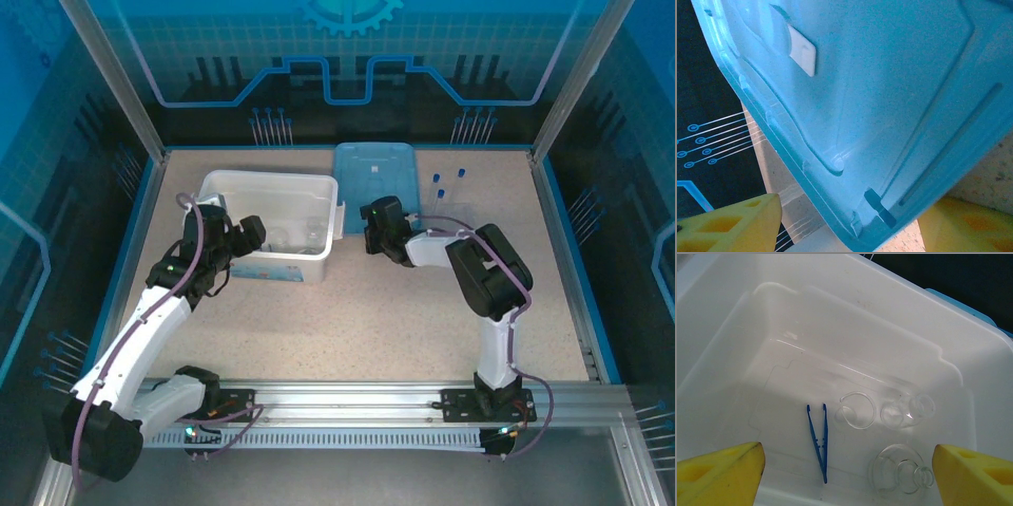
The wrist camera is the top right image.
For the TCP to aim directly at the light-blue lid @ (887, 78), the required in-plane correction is 1.5 cm to the right and 5.3 cm up.
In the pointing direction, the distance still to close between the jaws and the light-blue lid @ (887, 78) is 1.6 cm.
